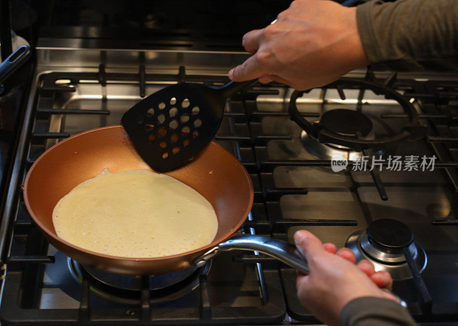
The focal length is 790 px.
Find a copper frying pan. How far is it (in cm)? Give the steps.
Pixel: (122, 156)
Edge pixels: (28, 174), (306, 263)
Span in pixels = sqrt((306 - 28)^2 + (263 - 174)^2) = 292 px
True span: about 34.8 cm
Depth = focal length * true span / span in pixels = 790 * 34.8 / 292 = 94.2 cm
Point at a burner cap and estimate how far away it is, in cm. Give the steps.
Pixel: (346, 122)
Edge pixels: (320, 118), (371, 126)
Span in pixels = sqrt((371 - 320)^2 + (126 - 118)^2) = 52 px
True span: about 7.0 cm
Depth = focal length * true span / span in pixels = 790 * 7.0 / 52 = 106.3 cm
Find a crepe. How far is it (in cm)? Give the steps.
Pixel: (135, 216)
Edge pixels: (52, 212), (216, 219)
Span in pixels = sqrt((216 - 52)^2 + (219 - 212)^2) = 164 px
True span: about 19.1 cm
Depth = focal length * true span / span in pixels = 790 * 19.1 / 164 = 92.0 cm
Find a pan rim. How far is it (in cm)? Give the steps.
Pixel: (138, 259)
Edge pixels: (24, 202), (248, 214)
Span in pixels = sqrt((248 - 24)^2 + (214 - 202)^2) = 224 px
True span: about 23.1 cm
Depth = focal length * true span / span in pixels = 790 * 23.1 / 224 = 81.5 cm
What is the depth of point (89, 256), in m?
0.80
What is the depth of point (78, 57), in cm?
116.1
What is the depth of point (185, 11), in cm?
111.9
